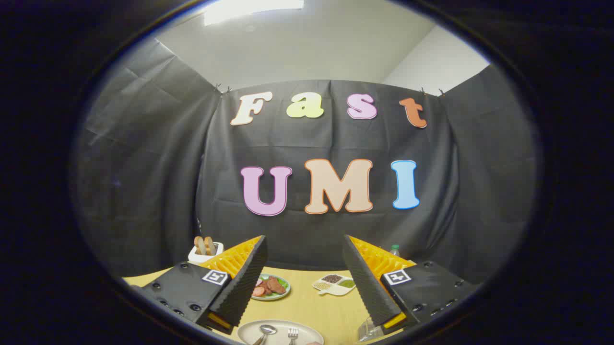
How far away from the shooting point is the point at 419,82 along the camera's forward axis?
101.5 centimetres

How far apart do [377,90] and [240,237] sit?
149.3 centimetres

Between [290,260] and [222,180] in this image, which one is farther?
[222,180]

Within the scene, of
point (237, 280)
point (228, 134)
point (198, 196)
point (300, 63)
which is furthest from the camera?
point (300, 63)

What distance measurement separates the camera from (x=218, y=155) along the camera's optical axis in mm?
908

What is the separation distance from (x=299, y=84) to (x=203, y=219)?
1309 mm

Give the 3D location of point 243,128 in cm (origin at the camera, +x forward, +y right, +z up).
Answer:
(95.8, -45.5, 39.7)

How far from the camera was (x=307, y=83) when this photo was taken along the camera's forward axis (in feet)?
3.305

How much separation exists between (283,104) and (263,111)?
0.154m

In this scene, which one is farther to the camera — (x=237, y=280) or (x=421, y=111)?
(x=421, y=111)

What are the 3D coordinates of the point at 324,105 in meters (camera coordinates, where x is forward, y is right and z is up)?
(0.940, 0.096, 0.558)

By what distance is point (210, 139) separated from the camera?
926mm

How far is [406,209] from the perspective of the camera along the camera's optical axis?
75.6cm

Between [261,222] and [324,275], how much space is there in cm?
47.7

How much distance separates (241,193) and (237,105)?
804mm

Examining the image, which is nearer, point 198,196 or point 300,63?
point 198,196

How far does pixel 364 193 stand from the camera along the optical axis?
81.3 cm

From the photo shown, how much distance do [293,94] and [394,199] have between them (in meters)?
1.053

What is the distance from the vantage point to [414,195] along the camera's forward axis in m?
0.760

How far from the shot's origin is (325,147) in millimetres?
882

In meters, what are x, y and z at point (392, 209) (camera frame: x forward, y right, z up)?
(0.774, 0.452, -0.193)

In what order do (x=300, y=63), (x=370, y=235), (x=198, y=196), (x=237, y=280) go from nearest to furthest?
(x=237, y=280)
(x=370, y=235)
(x=198, y=196)
(x=300, y=63)

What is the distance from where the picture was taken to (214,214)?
0.835 meters
